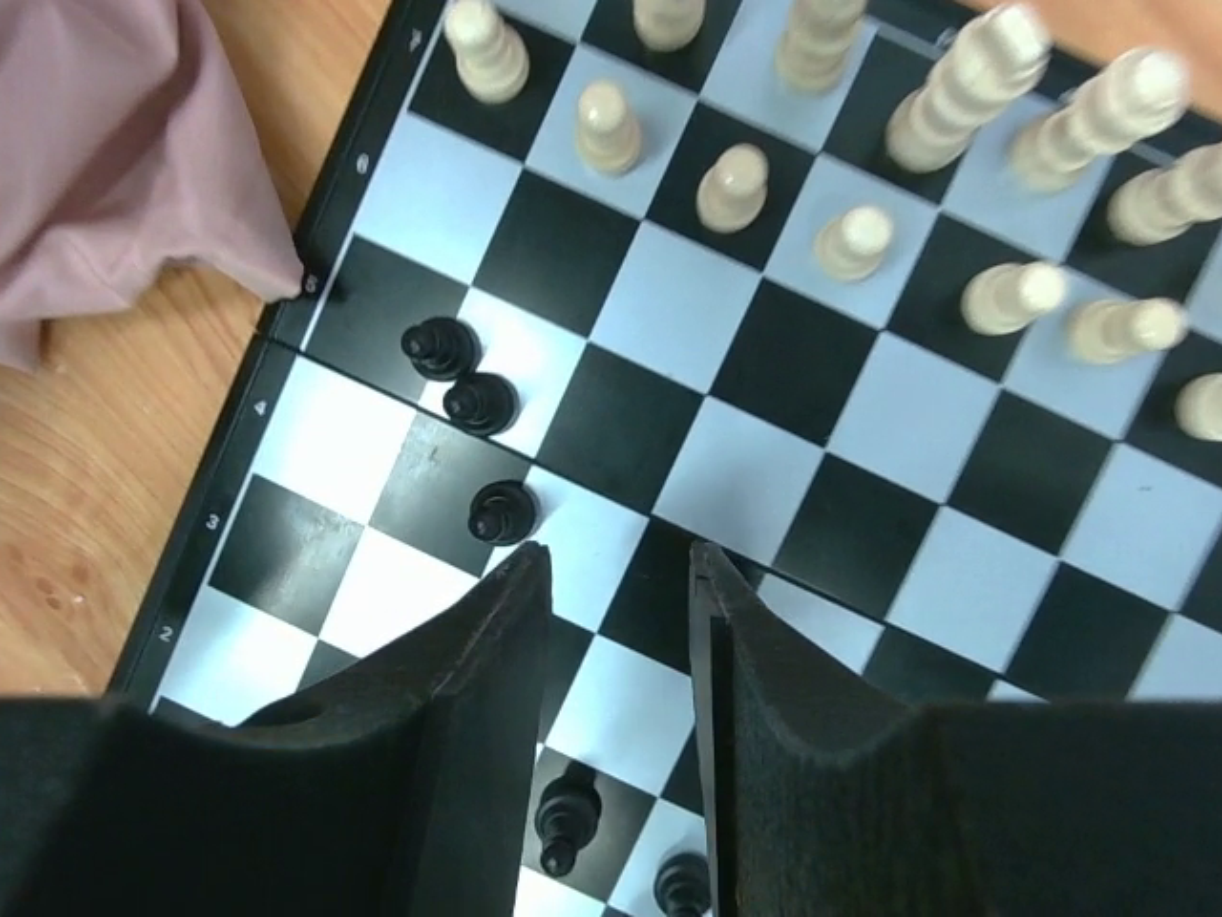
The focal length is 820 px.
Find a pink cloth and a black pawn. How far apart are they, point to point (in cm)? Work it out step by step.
Pink cloth: pixel (60, 167), depth ≈ 17.6 cm
Black pawn: pixel (436, 342), depth ≈ 18.5 cm
Difference across the image ≈ 8.8 cm
Depth difference = 18.5 − 17.6 = 0.9 cm
Distance = √(difference across the image² + depth difference²) = √(8.8² + 0.9²) = 8.8 cm
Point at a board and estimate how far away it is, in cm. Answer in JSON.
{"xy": [965, 505], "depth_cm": 19.9}
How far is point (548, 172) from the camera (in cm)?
19.8
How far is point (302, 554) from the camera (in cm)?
20.6
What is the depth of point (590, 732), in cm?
20.6
